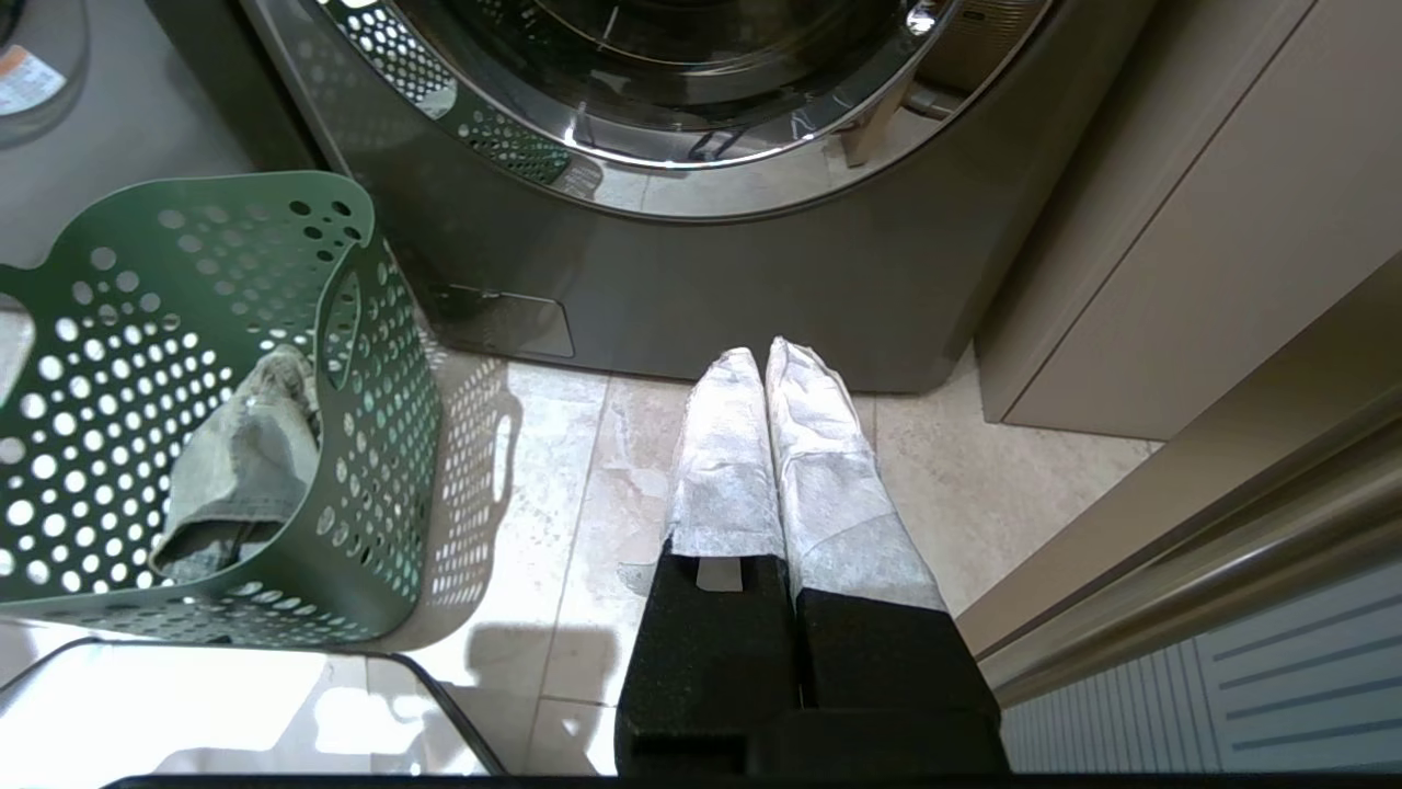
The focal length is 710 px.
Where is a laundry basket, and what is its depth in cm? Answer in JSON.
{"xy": [206, 270], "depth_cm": 71.7}
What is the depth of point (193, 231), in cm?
68.4
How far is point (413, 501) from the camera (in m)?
0.723
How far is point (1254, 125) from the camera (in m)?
0.495
